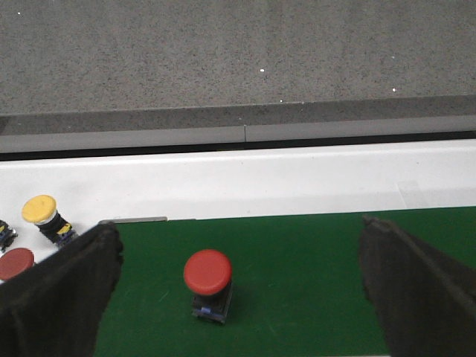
One statement says the yellow button located at (40,207) is right of the image centre; another says it is left. Which should be rejected, the second or the first?
A. the first
B. the second
=> A
If a robot used the yellow button located at (40,207)'s position as its estimate of where the red button located at (207,271) is, which way would that estimate be off in the image, left or right?
A. left
B. right
=> A
